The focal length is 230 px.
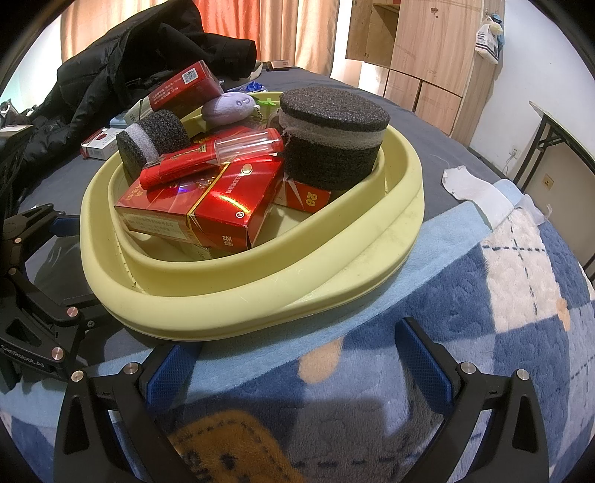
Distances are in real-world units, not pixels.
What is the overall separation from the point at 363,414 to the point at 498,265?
0.453 ft

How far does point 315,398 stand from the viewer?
9.0 cm

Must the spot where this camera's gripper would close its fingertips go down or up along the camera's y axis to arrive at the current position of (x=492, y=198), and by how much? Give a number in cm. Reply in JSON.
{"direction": "up", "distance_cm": 8.1}

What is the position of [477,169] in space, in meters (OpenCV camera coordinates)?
(0.246, -0.112, 0.235)

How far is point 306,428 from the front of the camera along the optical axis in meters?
0.081

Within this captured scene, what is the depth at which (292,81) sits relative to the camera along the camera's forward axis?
1.346 ft

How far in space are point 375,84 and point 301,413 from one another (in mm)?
2135

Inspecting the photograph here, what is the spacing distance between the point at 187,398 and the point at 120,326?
0.192ft

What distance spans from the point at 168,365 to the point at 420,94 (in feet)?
6.021

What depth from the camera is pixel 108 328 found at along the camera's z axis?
0.313 feet

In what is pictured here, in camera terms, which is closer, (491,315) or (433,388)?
(433,388)

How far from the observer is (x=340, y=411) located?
86 mm

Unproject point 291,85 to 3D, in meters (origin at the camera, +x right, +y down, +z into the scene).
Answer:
(-0.014, -0.336, 0.386)

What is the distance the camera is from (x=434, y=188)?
0.189m

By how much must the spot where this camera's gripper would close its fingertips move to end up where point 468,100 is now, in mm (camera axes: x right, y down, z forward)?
(1098, -1009, 823)

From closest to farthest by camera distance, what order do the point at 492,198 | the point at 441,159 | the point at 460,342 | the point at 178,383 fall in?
the point at 178,383 → the point at 460,342 → the point at 492,198 → the point at 441,159

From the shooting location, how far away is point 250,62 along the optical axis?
12.31 inches

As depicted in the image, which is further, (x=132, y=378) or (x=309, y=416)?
(x=309, y=416)

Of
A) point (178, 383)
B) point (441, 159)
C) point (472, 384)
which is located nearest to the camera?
point (472, 384)

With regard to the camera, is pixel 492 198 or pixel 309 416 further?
pixel 492 198

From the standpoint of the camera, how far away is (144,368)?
0.065 metres

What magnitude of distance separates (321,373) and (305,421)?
24mm

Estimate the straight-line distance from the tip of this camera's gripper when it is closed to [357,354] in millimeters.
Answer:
41

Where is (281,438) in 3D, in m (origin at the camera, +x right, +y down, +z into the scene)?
(-0.007, 0.082, 0.077)

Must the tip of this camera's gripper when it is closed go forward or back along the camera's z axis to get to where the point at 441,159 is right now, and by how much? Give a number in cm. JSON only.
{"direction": "forward", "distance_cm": 9.9}

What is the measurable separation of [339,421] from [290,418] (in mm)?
22

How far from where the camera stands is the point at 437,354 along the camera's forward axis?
0.245 feet
